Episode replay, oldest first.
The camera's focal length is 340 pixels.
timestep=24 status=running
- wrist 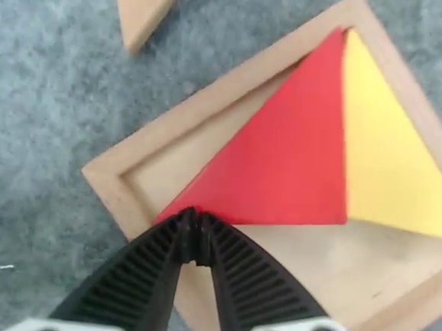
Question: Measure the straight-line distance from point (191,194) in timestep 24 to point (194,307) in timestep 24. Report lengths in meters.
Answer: Around 0.043 metres

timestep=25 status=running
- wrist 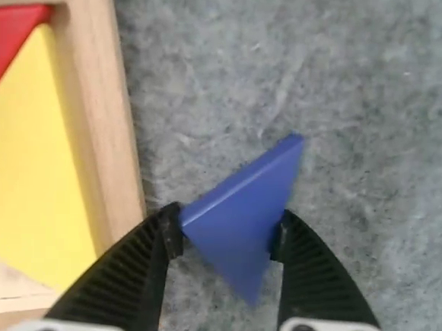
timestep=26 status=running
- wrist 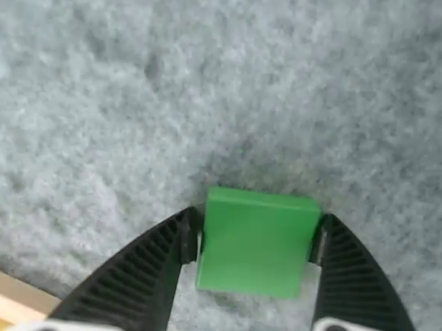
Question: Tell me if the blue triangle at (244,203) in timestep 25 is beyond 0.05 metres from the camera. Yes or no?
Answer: Yes

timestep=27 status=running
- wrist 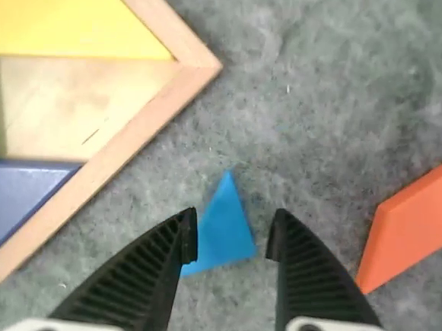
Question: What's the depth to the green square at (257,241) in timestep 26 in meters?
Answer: Around 0.112 metres

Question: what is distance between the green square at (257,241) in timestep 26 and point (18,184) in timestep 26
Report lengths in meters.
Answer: Around 0.082 metres

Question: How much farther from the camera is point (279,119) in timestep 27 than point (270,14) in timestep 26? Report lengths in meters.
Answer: 0.033 metres

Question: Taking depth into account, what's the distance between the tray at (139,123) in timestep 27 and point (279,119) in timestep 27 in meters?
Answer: Around 0.053 metres

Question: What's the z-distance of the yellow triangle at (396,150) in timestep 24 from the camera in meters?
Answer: Around 0.130 metres

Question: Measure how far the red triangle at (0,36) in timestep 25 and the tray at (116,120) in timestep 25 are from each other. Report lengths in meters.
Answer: Around 0.033 metres

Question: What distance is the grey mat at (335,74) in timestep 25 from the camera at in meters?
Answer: Around 0.103 metres

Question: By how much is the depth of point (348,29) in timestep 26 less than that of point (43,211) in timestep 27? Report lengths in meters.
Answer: 0.028 metres

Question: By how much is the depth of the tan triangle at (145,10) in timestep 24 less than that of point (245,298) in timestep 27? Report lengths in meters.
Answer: 0.023 metres

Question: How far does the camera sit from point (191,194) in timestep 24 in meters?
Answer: Around 0.126 metres

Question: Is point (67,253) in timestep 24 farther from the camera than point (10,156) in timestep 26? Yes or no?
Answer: Yes

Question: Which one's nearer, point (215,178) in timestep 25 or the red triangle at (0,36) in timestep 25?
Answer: The red triangle at (0,36) in timestep 25

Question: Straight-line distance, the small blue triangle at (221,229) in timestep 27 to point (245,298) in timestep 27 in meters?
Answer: Around 0.034 metres

